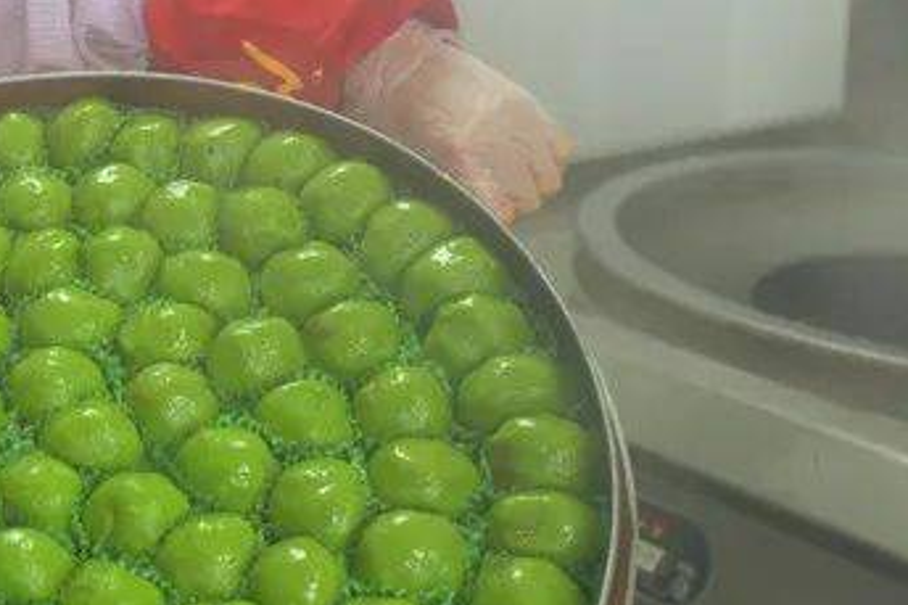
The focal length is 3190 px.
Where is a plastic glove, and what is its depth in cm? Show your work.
Position in the image: (460, 117)
Edge pixels: (368, 54), (560, 188)
Span in pixels = √((560 - 368)² + (188 - 54)²) = 234 px
Real span ≈ 14.6 cm
Depth = focal length × real span / span in pixels = 3190 × 14.6 / 234 = 199.0 cm
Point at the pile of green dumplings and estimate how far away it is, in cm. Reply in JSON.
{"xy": [69, 534], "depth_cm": 182.7}
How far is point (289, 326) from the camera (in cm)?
189.2
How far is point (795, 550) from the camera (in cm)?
197.3
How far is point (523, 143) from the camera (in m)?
1.989
